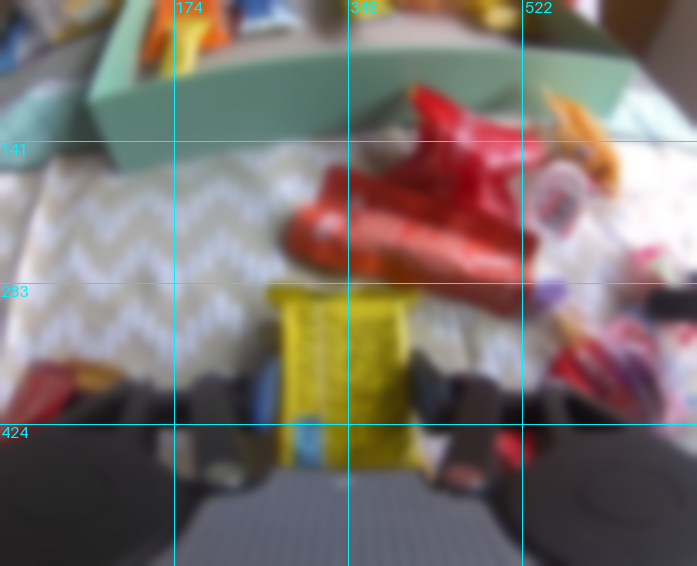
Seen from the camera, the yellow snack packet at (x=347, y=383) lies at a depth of 0.14 metres.
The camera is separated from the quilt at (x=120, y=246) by 0.19 metres.
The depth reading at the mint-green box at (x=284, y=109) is 0.21 metres.
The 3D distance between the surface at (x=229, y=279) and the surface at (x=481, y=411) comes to 0.14 metres.
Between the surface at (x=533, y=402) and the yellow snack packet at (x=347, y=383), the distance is 0.07 metres.
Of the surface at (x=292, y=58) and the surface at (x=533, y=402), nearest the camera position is the surface at (x=533, y=402).
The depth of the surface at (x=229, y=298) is 0.19 metres.
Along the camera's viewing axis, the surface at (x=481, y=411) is 0.09 metres out.
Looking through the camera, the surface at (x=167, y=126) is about 0.19 metres away.
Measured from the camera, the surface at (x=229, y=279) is 0.19 metres away.
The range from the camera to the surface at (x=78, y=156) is 0.22 metres.
